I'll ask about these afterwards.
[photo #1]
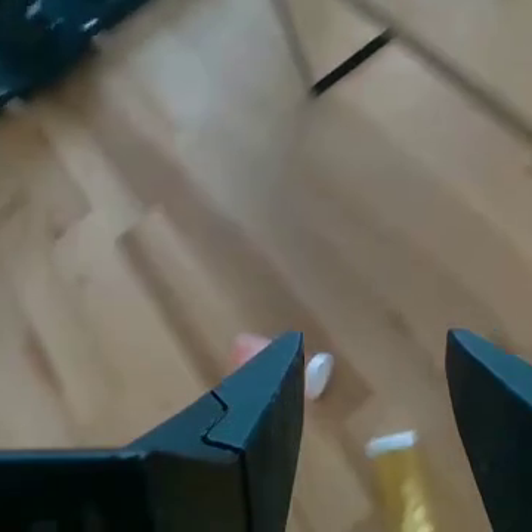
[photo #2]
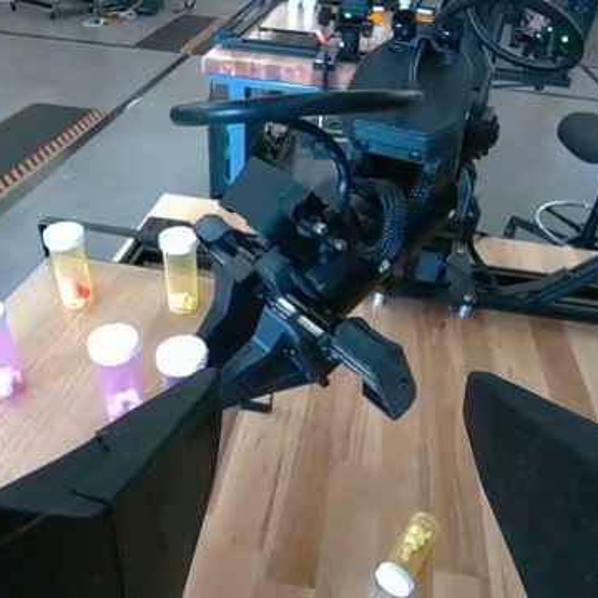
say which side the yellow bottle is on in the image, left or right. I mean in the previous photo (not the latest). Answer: right
